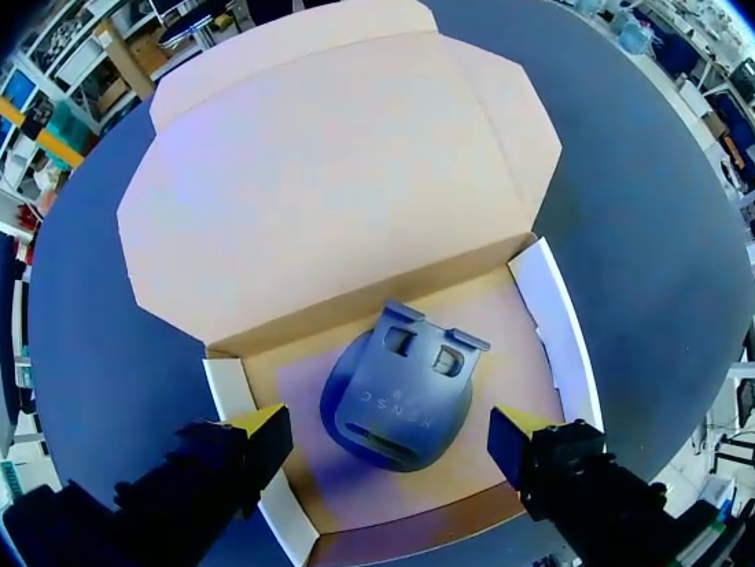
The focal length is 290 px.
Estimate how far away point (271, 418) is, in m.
0.089
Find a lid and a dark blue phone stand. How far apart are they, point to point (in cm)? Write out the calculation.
Lid: at (335, 176), depth ≈ 12.0 cm
Dark blue phone stand: at (397, 397), depth ≈ 14.0 cm
Gap in the image plane ≈ 10.8 cm
Depth gap = 14.0 - 12.0 = 2.0 cm
Distance = sqrt(gap in the image plane^2 + depth gap^2) = sqrt(10.8^2 + 2.0^2) = 11.0 cm
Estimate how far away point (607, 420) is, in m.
0.154
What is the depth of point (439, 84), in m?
0.116
